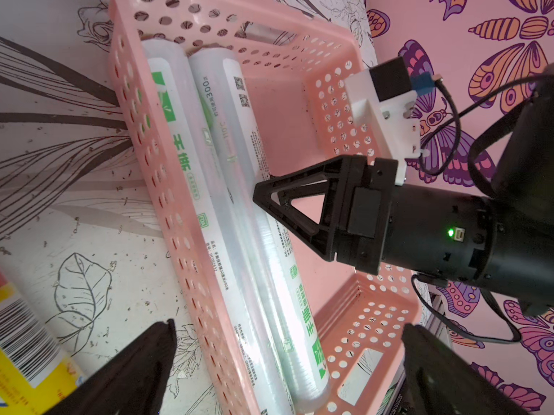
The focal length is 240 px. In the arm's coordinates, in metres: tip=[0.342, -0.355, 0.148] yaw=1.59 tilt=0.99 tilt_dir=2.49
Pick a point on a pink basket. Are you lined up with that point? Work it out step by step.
Pink basket: pixel (297, 72)
Going straight down, the gripper lands at: (222, 317)
Gap right in the picture ≈ 0.114 m
Gap up in the picture ≈ 0.245 m
Picture right, in the arm's axes = (cos(yaw), sin(yaw)) = (cos(1.59), sin(1.59)) = (-0.019, 1.000)
Picture up, in the arm's axes = (-sin(yaw), cos(yaw)) = (-1.000, -0.019)
Move = gap right × picture right + gap up × picture up = 0.114 × (-0.019, 1.000) + 0.245 × (-1.000, -0.019) = (-0.247, 0.109) m
New position = tip + move = (0.342, -0.355) + (-0.247, 0.109) = (0.095, -0.246) m
Distance to move = √((-0.247)² + 0.109²) = 0.270 m
Lined up (within 0.02 m)? 0.270 ≥ 0.02, so no
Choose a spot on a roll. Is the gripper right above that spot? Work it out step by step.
Roll: pixel (222, 88)
Going straight down, the gripper lands at: (222, 317)
Gap right in the picture ≈ 0.005 m
Gap up in the picture ≈ 0.154 m
Picture right, in the arm's axes = (cos(yaw), sin(yaw)) = (cos(1.59), sin(1.59)) = (-0.019, 1.000)
Picture up, in the arm's axes = (-sin(yaw), cos(yaw)) = (-1.000, -0.019)
Move = gap right × picture right + gap up × picture up = 0.005 × (-0.019, 1.000) + 0.154 × (-1.000, -0.019) = (-0.154, 0.002) m
New position = tip + move = (0.342, -0.355) + (-0.154, 0.002) = (0.188, -0.353) m
Distance to move = √((-0.154)² + 0.002²) = 0.154 m
Lined up (within 0.02 m)? 0.154 ≥ 0.02, so no
